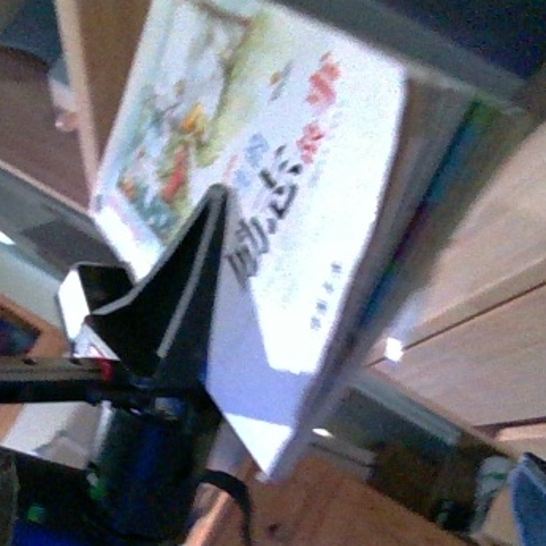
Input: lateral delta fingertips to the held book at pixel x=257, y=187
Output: Taken left-right from the claw, the held book at pixel x=257, y=187 is located 1.2cm to the right.
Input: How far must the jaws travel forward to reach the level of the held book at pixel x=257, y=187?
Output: Only counting the approach direction, the held book at pixel x=257, y=187 is forward of the fingertip plane by 17.6cm.
